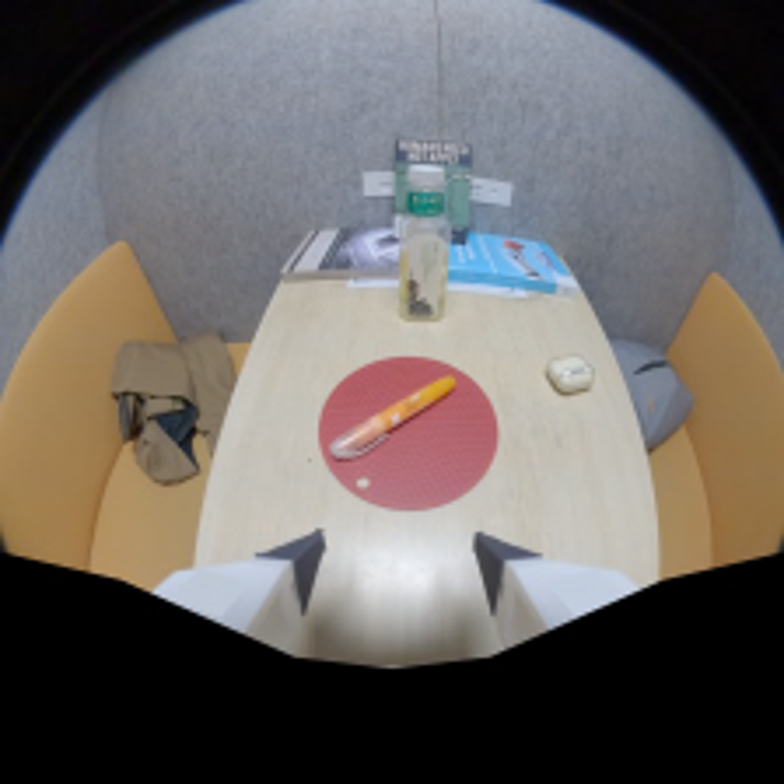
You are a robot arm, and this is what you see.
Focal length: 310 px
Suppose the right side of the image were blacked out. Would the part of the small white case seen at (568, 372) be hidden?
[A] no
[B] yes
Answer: B
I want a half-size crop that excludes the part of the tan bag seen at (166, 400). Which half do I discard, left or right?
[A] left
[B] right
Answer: A
